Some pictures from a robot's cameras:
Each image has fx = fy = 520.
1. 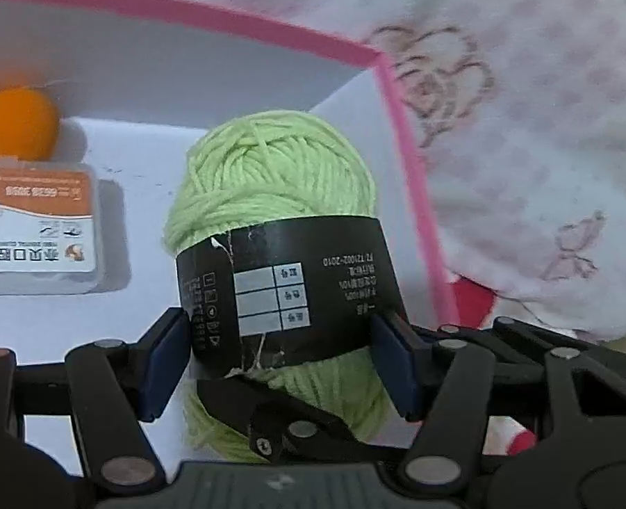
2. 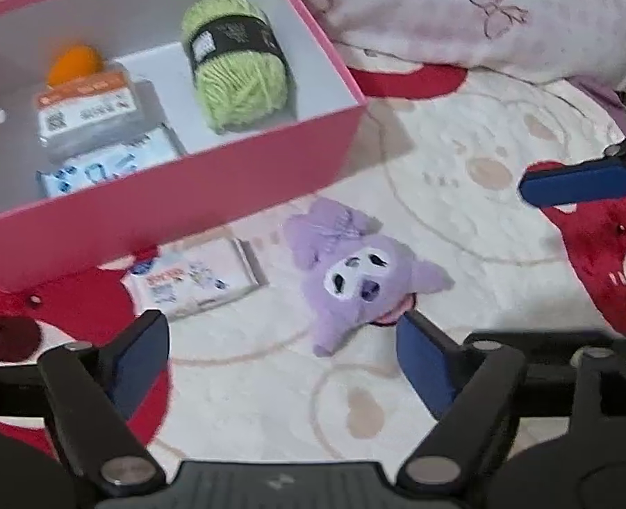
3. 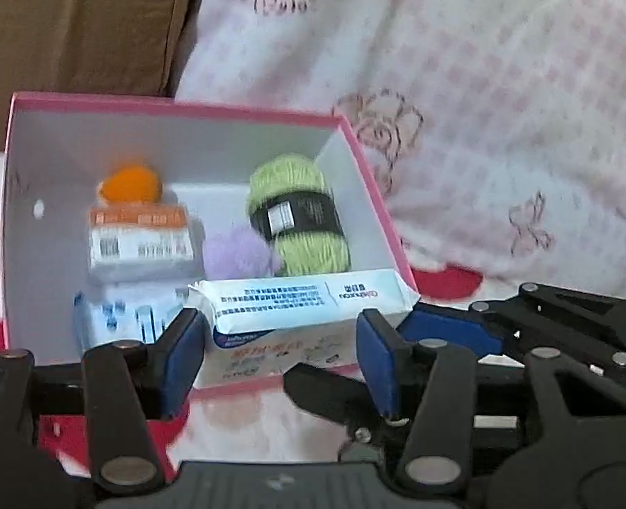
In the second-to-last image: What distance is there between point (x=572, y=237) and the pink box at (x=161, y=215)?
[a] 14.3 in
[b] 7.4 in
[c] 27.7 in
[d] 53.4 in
[a] 14.3 in
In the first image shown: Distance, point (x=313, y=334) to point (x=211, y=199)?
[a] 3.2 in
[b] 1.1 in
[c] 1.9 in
[c] 1.9 in
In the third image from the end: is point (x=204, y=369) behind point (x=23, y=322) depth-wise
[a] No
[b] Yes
[a] No
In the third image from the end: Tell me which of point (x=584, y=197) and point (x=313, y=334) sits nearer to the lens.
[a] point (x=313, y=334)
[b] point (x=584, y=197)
[a] point (x=313, y=334)
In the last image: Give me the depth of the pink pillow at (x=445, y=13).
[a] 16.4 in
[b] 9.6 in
[a] 16.4 in
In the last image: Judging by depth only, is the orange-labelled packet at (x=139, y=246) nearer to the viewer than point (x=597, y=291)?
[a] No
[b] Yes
[b] Yes
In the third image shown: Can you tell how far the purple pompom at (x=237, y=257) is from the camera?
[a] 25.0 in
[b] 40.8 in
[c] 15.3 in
[c] 15.3 in
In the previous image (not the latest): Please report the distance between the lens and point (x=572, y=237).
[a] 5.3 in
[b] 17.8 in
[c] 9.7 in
[b] 17.8 in
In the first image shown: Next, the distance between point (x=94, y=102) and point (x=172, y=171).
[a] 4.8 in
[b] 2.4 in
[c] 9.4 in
[b] 2.4 in
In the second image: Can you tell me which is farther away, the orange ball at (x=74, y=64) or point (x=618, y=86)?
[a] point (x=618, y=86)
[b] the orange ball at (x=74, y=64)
[a] point (x=618, y=86)
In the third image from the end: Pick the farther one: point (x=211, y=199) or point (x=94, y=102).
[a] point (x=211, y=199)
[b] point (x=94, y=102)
[b] point (x=94, y=102)
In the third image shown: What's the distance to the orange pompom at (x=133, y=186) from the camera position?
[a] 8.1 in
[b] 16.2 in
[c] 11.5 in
[b] 16.2 in
